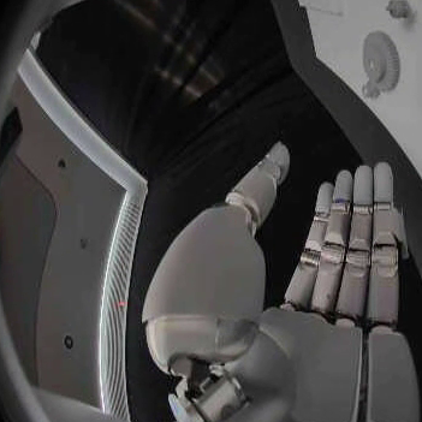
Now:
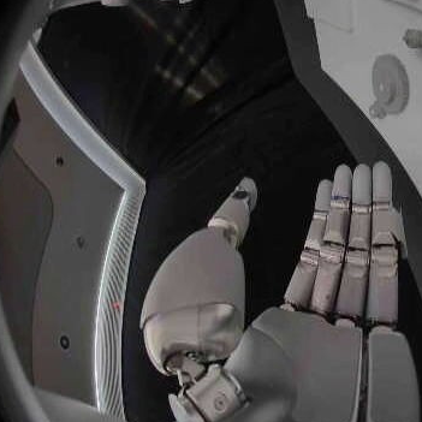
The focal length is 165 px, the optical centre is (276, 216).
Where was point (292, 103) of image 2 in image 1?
[291, 98]
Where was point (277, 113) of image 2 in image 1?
[275, 108]
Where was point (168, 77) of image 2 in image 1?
[167, 76]
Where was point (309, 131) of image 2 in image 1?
[308, 124]
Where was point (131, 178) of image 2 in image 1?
[133, 178]
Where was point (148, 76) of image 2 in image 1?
[147, 76]
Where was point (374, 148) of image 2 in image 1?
[371, 134]
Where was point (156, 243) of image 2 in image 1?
[158, 242]
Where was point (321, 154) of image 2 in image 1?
[320, 146]
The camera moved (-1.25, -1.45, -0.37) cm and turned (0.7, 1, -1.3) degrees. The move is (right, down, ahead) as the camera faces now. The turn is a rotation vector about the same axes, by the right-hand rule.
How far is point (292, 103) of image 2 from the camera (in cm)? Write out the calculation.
In image 1: (291, 98)
Lens distortion: too large to triangulate
Estimated depth ≈ 97.9 cm
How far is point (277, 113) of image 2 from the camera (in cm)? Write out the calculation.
In image 1: (275, 108)
Lens distortion: too large to triangulate
Estimated depth ≈ 99.5 cm
